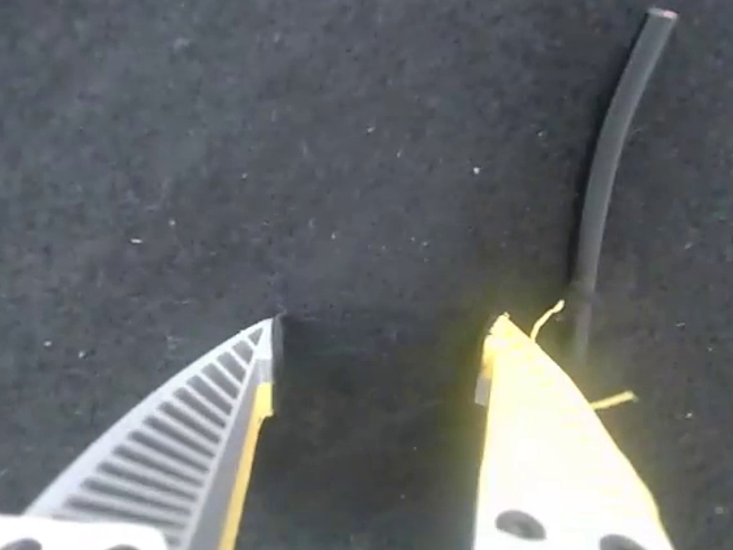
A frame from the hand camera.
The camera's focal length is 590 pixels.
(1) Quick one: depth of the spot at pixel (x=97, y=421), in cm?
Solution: 11.7
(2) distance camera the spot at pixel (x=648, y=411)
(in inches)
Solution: 5.7
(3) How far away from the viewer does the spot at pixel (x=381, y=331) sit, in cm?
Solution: 12.3
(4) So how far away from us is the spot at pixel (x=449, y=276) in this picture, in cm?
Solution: 12.3
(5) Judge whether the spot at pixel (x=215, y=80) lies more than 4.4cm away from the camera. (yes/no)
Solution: yes
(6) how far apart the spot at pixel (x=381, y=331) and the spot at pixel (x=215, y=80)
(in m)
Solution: 0.059
